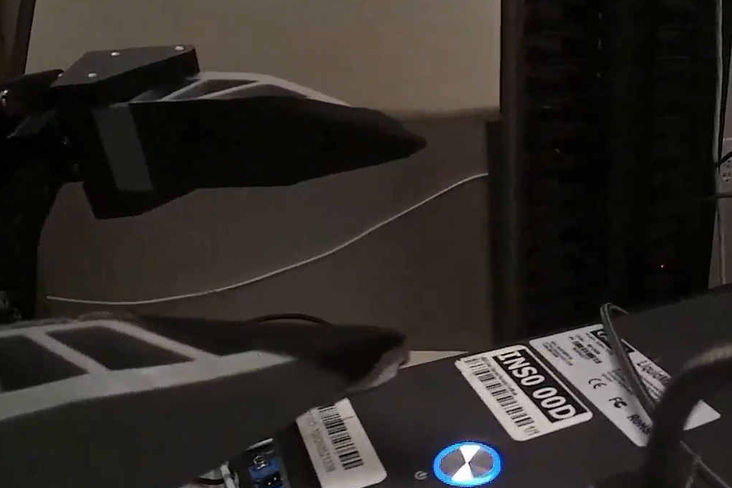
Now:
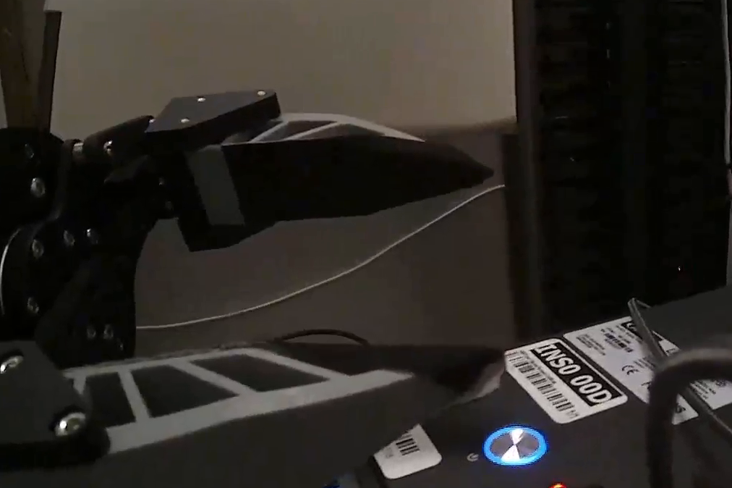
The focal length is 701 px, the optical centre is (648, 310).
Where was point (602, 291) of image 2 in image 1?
[581, 287]
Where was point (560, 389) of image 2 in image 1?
[521, 402]
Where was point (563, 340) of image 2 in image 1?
[528, 347]
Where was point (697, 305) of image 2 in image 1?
[673, 314]
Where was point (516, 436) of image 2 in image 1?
[469, 453]
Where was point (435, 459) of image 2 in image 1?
[380, 475]
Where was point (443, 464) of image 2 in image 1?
[387, 481]
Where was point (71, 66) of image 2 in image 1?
[46, 33]
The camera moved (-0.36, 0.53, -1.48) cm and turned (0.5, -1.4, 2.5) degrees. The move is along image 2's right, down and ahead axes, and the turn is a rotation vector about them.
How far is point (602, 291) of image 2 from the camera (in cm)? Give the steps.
In image 1: (581, 287)
Lens distortion: small
Corrected for the turn = (581, 287) rotated by (-0.5, 1.4, -2.5) degrees = (597, 296)
Disparity in x = 597 - 602 = -5 px, too small to triangulate
Depth ≈ 111.0 cm
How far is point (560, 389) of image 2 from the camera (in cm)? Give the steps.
In image 1: (521, 402)
Lens distortion: small
Corrected for the turn = (521, 402) rotated by (-0.5, 1.4, -2.5) degrees = (543, 413)
Disparity in y = 413 - 389 = 24 px
Pixels from centre = 413 - 310 = 103 px
Depth = (focal length × move down - pixels from centre × move ahead) / disparity = (701 × 0.53 - 103 × (-1.48)) / 24 = (371.53 - (-152.44)) / 24 = 523.97 / 24 = 21.8 cm
